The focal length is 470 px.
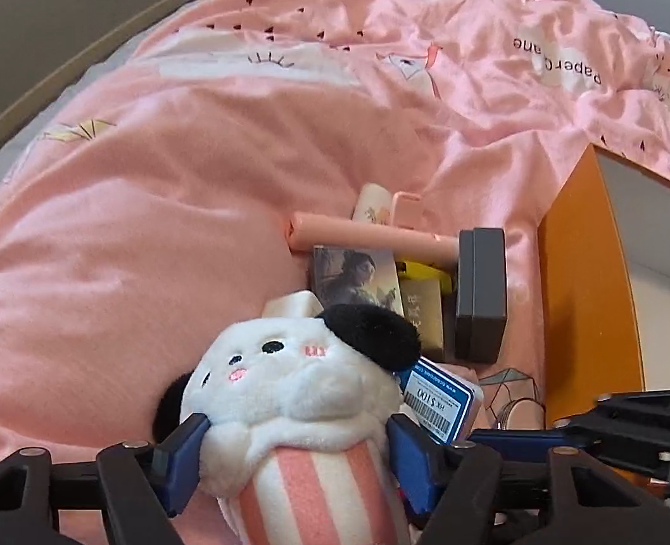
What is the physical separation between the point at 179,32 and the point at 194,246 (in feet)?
1.285

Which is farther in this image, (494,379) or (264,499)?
(494,379)

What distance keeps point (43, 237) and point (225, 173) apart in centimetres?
14.2

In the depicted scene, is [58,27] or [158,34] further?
[58,27]

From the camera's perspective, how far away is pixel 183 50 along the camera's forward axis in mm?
476

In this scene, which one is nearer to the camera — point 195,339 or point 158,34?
point 195,339

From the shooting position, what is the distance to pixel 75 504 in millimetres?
80

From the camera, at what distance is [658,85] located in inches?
29.41

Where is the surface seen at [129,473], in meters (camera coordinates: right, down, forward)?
(-0.040, 0.039, 0.081)

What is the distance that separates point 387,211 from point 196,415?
293mm

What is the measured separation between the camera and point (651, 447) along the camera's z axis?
155 mm

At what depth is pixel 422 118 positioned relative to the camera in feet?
1.642

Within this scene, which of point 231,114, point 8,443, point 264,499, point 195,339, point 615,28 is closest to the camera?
point 264,499

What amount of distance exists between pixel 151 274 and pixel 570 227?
1.032ft

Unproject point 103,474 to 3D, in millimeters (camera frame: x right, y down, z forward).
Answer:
(-46, 39, 79)

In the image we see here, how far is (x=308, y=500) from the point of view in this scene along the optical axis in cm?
11.7

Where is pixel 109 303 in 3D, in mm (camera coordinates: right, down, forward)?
(-105, 13, 202)

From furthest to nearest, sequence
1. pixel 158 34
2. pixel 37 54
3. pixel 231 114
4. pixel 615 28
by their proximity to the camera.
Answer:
pixel 37 54 → pixel 615 28 → pixel 158 34 → pixel 231 114

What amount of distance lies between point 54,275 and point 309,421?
152 millimetres

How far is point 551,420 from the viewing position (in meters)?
0.305

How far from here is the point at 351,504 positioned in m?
0.117

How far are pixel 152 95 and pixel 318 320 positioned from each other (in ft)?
0.957

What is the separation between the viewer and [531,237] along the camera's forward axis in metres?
0.398
